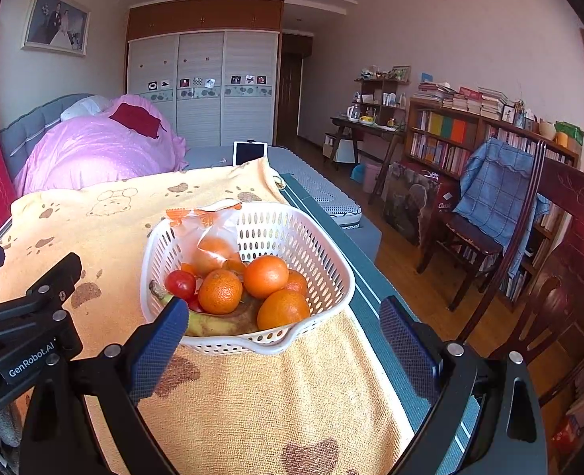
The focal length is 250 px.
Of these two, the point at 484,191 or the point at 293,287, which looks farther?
the point at 484,191

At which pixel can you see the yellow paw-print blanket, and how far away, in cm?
(85, 225), 30.9 cm

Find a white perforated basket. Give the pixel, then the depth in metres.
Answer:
(316, 245), 0.246 metres

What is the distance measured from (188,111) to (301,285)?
148.91 inches

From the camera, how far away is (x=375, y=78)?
2345 millimetres

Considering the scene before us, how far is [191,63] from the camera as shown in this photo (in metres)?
2.713

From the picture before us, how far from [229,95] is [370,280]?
3.731 meters

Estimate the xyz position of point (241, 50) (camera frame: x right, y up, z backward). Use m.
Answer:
(-0.727, 2.784, -2.807)

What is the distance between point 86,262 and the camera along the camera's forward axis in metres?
0.245

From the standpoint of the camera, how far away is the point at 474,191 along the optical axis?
1235 mm

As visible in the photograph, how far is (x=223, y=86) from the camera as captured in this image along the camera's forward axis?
3.049 metres

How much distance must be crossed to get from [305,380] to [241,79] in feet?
12.723

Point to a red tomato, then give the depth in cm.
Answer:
(180, 284), 19.3 cm

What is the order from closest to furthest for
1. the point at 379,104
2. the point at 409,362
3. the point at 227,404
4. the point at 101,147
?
1. the point at 409,362
2. the point at 227,404
3. the point at 101,147
4. the point at 379,104

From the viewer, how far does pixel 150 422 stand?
12.3 centimetres

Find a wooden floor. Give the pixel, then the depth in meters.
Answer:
[411,273], 1.442 meters

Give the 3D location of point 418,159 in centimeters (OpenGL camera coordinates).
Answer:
(115.2, 69.0, -193.0)

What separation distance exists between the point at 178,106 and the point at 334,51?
9.142ft

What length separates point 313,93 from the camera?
4.319m

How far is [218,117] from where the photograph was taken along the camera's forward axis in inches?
129.20

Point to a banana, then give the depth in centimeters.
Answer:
(220, 322), 17.0 centimeters

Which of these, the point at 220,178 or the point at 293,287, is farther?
the point at 220,178
